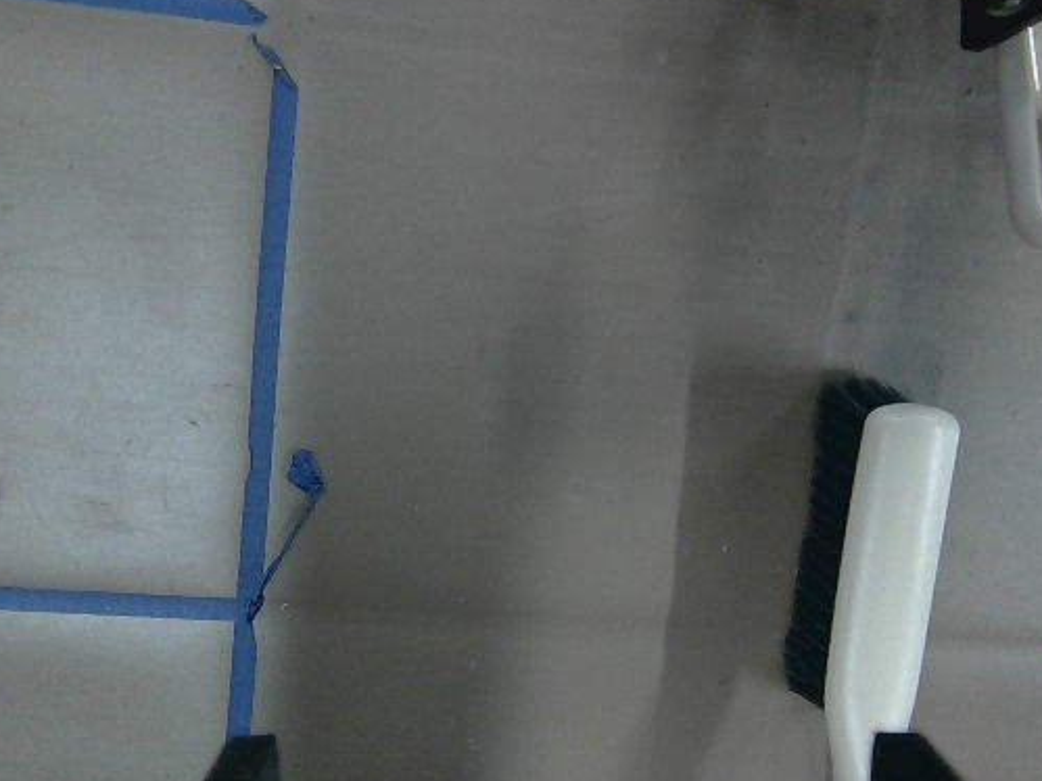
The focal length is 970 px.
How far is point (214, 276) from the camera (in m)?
0.383
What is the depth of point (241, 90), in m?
0.373
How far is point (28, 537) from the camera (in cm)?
39.0
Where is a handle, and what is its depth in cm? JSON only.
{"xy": [907, 454], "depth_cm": 37.1}
